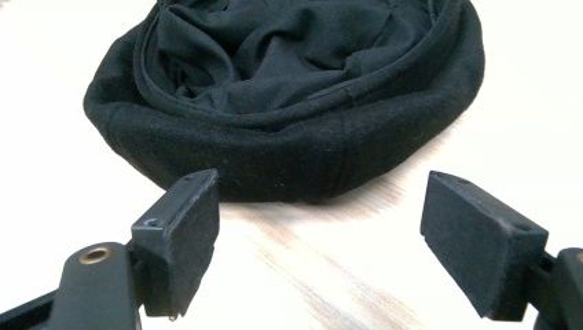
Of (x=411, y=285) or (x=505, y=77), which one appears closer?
(x=411, y=285)

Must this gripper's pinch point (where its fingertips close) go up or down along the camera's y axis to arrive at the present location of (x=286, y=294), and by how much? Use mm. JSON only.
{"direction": "down", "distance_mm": 49}

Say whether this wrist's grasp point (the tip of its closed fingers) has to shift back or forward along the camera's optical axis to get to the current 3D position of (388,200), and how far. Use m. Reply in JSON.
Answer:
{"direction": "forward", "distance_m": 0.034}

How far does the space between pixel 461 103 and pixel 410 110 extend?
3.1 centimetres

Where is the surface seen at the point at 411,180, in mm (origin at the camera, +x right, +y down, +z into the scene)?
(61, 8, 151)

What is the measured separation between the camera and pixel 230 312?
0.125m

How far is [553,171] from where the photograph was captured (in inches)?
5.67

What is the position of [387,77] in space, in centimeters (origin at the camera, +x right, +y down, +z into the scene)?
(3.9, -3.5, 12.1)

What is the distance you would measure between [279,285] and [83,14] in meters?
0.341

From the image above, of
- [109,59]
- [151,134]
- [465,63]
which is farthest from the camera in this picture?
[109,59]

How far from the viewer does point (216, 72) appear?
0.549ft

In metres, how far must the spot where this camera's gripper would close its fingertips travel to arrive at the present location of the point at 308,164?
0.010

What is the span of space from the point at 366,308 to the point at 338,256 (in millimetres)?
24

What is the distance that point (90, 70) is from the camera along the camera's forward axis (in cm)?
24.3

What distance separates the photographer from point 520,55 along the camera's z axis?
0.634ft

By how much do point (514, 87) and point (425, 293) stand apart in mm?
140

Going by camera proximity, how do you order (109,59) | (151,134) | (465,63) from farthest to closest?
(109,59) → (465,63) → (151,134)

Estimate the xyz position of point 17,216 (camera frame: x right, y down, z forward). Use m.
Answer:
(-0.155, 0.029, 0.168)

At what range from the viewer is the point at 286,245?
0.139 metres

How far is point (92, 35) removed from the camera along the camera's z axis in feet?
0.911

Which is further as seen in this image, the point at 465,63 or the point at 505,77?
the point at 505,77

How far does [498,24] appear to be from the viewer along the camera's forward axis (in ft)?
0.705

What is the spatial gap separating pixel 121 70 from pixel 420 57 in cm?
15.0

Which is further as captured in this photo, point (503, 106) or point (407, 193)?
point (503, 106)

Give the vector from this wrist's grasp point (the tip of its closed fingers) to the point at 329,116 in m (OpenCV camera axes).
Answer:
(0.006, -0.026, 0.005)

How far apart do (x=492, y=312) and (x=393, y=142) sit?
70 millimetres

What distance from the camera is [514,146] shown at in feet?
0.508
